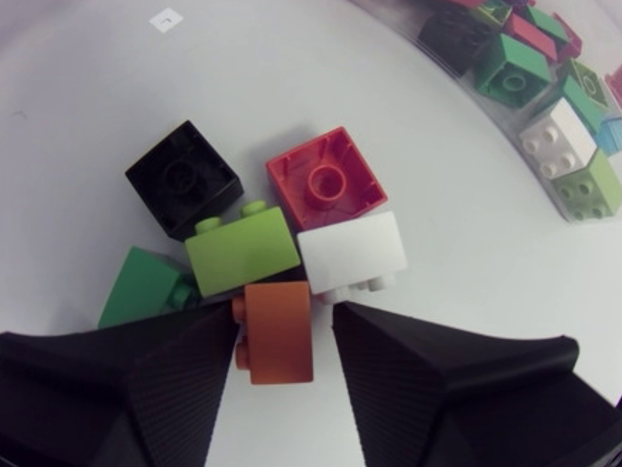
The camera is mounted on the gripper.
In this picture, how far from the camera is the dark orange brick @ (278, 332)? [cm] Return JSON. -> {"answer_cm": 11.7}
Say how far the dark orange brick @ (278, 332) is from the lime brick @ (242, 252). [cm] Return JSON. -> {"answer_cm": 3.9}
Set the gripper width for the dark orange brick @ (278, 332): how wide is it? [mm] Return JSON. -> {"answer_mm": 25}
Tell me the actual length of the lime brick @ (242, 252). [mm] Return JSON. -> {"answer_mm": 31}
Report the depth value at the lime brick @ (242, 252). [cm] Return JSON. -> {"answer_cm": 9.6}
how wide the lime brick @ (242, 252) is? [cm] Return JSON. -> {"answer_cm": 2.0}
